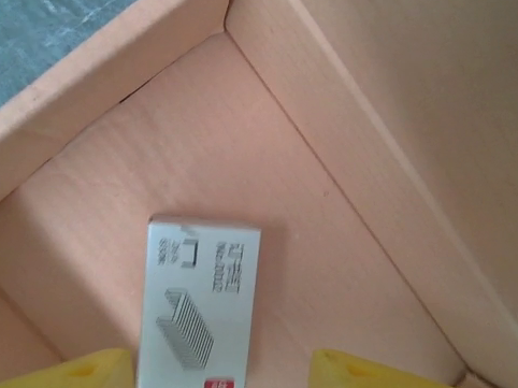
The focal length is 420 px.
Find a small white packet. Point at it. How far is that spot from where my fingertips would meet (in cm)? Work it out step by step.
Where the fingertips would meet: pixel (222, 368), depth ≈ 9.3 cm
Small white packet: pixel (200, 322), depth ≈ 11.5 cm
Forward = object depth − fingertip depth = 11.5 − 9.3 = 2.2 cm
Right of the fingertips ≈ -0.6 cm
Down from the fingertips ≈ -0.4 cm
Total distance = √(forward² + right² + down²) = √(2.2² + (-0.6)² + (-0.4)²) = 2.3 cm
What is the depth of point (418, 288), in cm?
13.6
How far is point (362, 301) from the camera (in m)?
0.139
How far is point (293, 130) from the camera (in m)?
0.129
